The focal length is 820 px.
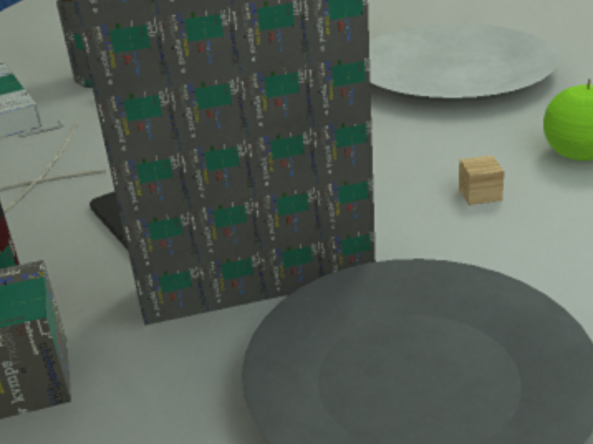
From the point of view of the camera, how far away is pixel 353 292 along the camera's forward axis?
0.665m

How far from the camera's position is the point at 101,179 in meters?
0.892

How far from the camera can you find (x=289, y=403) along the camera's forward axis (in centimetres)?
56.7

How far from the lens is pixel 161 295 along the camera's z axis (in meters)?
0.660

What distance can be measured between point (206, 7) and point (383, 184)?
339mm

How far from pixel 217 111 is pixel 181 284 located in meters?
0.149

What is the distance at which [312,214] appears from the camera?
2.152 feet

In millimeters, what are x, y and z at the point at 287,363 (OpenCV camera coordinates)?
(-7, 103, 602)

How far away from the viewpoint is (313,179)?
0.640 metres

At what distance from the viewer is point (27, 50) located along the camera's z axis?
4.169ft

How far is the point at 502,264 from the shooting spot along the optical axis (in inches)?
27.79

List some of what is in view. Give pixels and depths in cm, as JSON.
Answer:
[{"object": "plate", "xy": [459, 60], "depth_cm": 109.5}]

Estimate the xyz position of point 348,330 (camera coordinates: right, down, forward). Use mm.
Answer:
(40, 84, 639)
